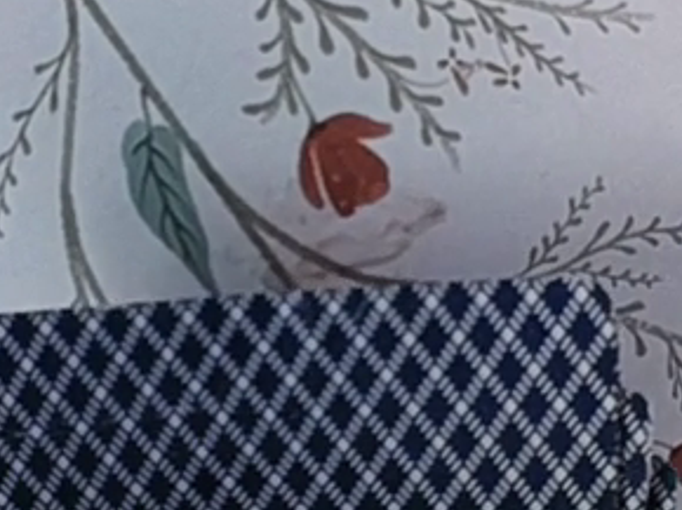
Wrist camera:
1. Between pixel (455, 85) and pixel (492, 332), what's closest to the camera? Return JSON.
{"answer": "pixel (492, 332)"}
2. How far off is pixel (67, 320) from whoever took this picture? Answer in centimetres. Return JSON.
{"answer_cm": 6.3}
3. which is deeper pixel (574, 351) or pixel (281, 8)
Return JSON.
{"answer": "pixel (281, 8)"}
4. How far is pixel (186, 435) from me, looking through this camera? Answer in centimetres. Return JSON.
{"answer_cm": 6.3}
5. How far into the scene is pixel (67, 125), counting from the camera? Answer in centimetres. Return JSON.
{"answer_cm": 8.8}
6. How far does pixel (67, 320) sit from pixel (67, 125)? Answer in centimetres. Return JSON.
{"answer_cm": 3.3}
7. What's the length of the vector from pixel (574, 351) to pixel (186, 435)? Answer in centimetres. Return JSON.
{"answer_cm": 3.2}
